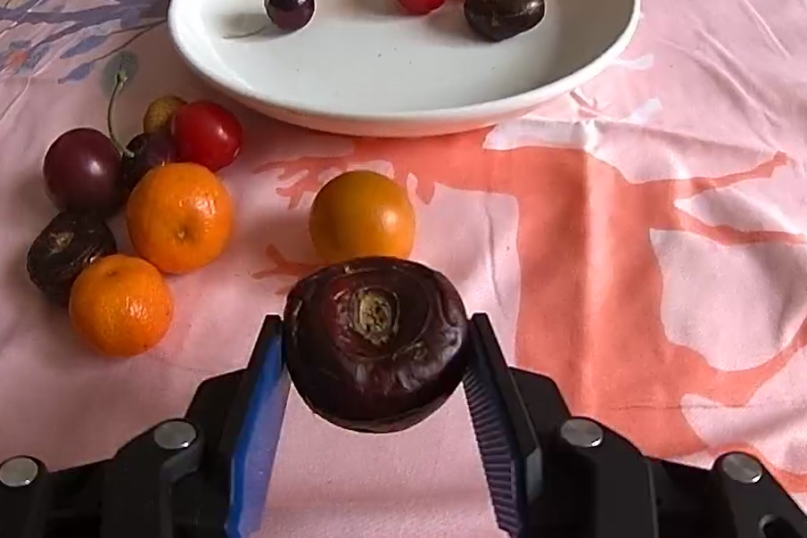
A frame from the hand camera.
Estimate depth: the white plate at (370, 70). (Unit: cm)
Approximately 26.4 centimeters.
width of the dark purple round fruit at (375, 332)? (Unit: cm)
3.8 centimeters, roughly.
